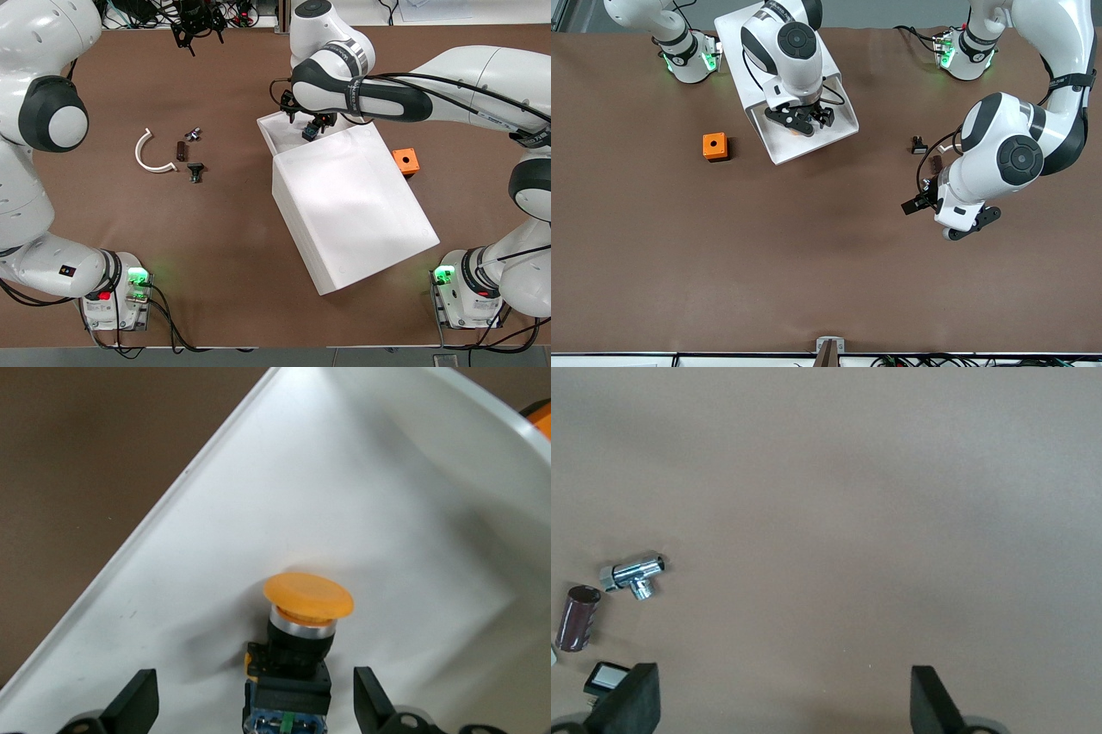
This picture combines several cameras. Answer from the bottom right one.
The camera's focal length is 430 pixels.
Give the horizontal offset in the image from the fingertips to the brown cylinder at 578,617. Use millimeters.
215 mm left, more or less.

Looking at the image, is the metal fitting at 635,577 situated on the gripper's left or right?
Left.

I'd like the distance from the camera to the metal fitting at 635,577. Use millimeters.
I'd say 408 mm.

